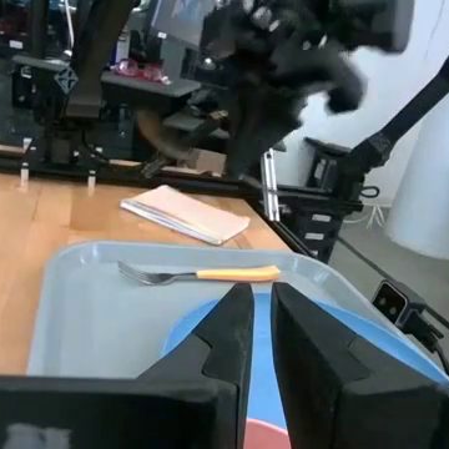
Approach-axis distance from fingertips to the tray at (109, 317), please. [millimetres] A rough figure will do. The remaining forward travel before the fingers are even with the tray is 251 mm.
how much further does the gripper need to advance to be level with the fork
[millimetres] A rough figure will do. The approach-axis offset between the TCP and the fork is 389 mm.
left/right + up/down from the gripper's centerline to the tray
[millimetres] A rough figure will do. The end effector points straight at the tray after shifting 124 mm to the left and 166 mm down.
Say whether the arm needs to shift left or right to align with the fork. With the gripper as reference, the fork sits to the right.
